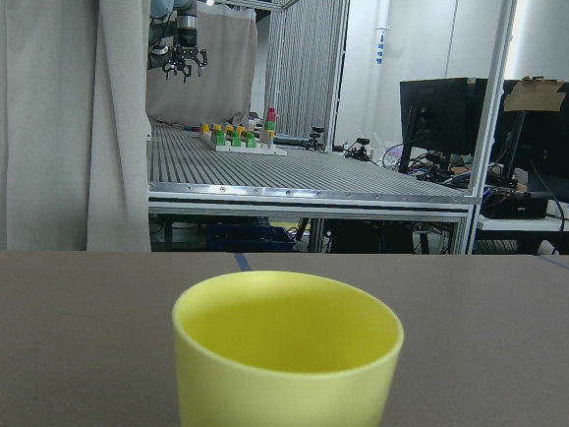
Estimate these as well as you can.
Input: Distance of the spot at <68, 49> relative to the spot at <500, 225>, in millimeters? Leave out the unit.
Output: 1197
Input: Determine whether the spot at <500, 225> is located at a distance greater than 580 mm from the camera.
Output: yes
Input: If you stretched a string from the spot at <65, 405> straight to the spot at <341, 284>, how long would it be, in millimeters? Leave out the unit.
Output: 153
Input: Distance, the spot at <65, 210> to the spot at <440, 391>, in millimeters? Leave out the unit.
Output: 882
Input: Depth check: is the spot at <440, 391> in front of the spot at <65, 210> from the camera's point of view?
Output: yes
